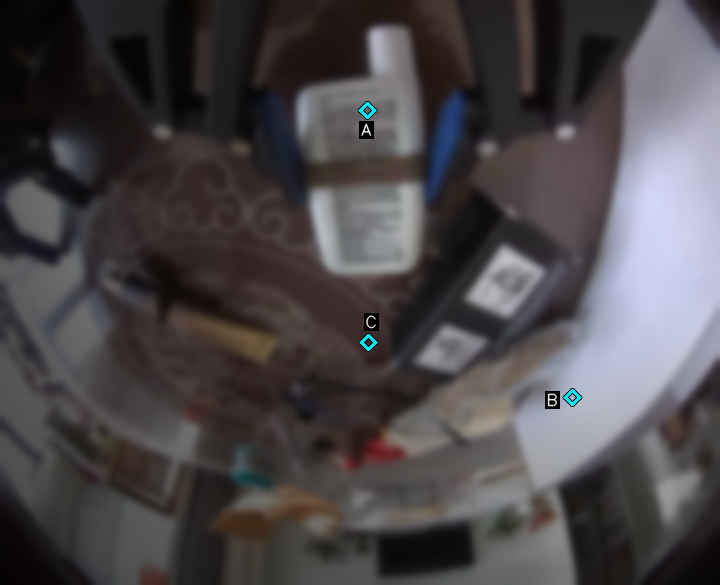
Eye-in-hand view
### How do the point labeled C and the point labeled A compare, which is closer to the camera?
The point labeled A.

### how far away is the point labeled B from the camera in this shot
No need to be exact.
161 millimeters.

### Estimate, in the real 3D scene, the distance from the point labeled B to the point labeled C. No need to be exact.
174 millimeters.

